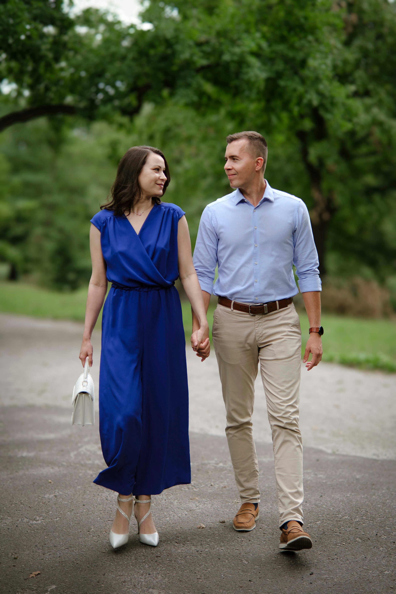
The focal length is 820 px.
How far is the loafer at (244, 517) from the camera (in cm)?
388.0
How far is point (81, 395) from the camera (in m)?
3.557
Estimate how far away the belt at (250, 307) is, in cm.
363.4
